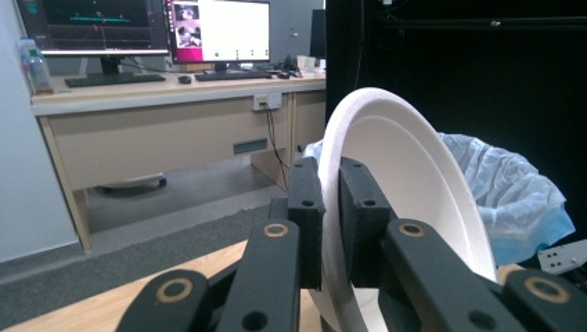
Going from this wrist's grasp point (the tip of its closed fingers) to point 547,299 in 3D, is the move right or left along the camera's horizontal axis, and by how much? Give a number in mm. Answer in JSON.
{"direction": "right", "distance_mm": 35}

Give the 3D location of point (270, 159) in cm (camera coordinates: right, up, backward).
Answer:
(-16.4, 4.6, -211.8)

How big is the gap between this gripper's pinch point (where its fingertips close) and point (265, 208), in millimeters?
1758

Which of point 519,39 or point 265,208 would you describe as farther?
point 265,208

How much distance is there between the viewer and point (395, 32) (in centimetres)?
142.6

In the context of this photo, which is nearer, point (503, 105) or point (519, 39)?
point (519, 39)

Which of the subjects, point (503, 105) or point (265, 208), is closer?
point (503, 105)

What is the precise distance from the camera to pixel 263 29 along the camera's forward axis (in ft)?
6.20

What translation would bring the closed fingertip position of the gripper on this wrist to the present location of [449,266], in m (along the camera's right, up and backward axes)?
(0.021, -0.012, 0.054)

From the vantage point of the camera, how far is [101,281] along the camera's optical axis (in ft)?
4.18

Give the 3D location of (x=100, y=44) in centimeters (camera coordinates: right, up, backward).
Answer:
(-97.7, 61.3, -150.3)

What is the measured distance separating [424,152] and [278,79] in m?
1.64

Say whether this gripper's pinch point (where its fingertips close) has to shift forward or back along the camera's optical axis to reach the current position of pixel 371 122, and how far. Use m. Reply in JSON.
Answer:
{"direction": "forward", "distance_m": 0.070}

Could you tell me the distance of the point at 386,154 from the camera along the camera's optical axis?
0.19 m

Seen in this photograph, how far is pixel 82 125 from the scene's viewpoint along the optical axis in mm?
1260

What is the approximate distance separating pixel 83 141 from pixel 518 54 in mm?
1724

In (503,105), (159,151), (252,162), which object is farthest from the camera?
(252,162)

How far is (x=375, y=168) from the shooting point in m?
0.19

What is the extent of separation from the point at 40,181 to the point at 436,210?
1539 mm

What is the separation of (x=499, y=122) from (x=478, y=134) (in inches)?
3.57

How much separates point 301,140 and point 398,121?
1.73 m

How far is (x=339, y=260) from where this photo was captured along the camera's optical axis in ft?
0.29

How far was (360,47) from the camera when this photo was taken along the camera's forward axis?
4.778ft

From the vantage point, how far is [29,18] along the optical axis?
1337 millimetres

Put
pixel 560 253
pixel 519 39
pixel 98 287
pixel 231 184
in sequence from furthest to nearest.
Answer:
pixel 231 184 → pixel 98 287 → pixel 519 39 → pixel 560 253

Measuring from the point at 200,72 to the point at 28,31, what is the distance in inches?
30.78

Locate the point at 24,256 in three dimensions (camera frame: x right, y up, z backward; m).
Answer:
(-1.179, -0.395, -1.304)
